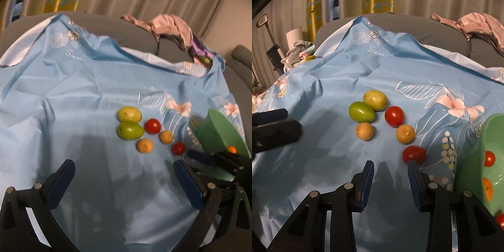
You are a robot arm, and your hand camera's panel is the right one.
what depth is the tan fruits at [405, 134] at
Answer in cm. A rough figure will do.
About 16 cm from the camera.

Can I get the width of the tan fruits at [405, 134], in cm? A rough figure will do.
I'd put it at 3 cm.

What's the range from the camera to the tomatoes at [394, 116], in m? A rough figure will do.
That's 0.17 m.

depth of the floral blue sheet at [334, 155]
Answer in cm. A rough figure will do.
The floral blue sheet at [334, 155] sits about 15 cm away.

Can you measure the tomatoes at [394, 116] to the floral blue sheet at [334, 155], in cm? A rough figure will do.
Best guess: 10 cm.

